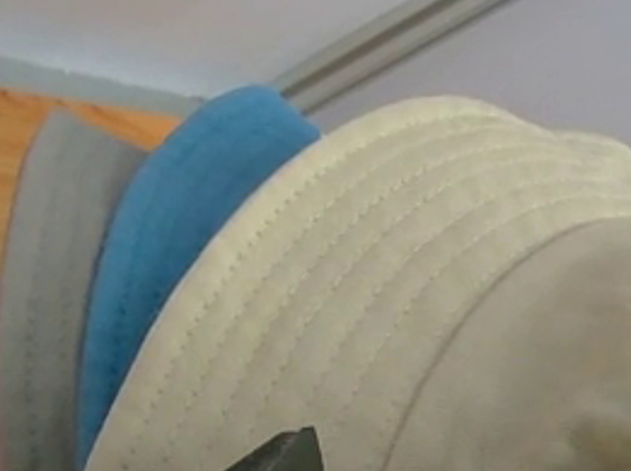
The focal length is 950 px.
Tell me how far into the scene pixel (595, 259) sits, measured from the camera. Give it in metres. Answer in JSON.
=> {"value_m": 0.184}
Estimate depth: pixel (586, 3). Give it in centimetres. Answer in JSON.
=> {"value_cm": 67.6}
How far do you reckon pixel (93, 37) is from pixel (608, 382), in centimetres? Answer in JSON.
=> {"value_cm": 49.2}
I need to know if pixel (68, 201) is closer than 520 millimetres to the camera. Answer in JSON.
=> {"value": true}
